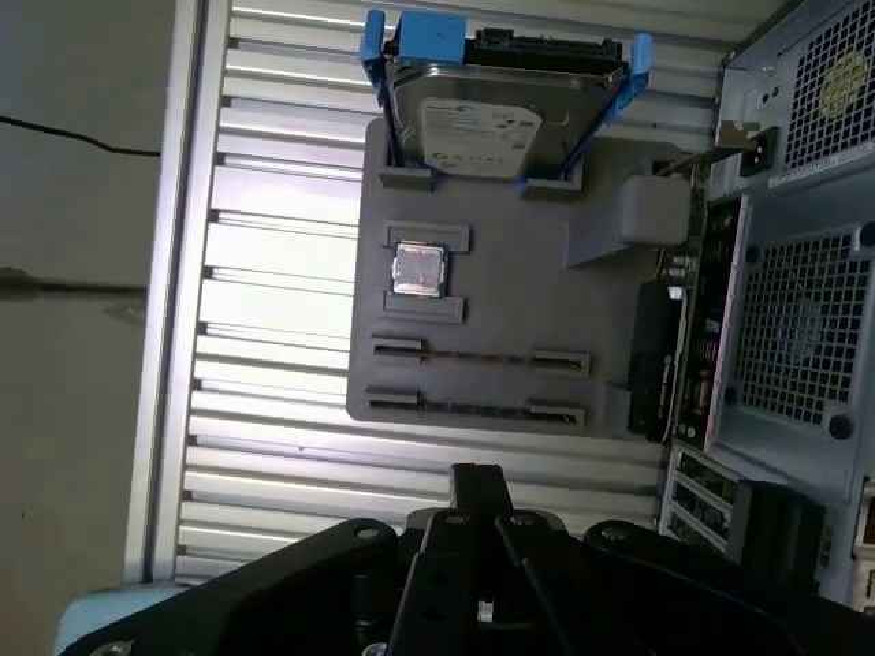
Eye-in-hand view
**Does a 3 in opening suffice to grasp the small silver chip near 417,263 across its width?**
Yes.

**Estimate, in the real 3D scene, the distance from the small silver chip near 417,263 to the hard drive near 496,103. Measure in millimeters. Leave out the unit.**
132

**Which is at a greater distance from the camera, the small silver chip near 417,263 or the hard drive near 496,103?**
small silver chip

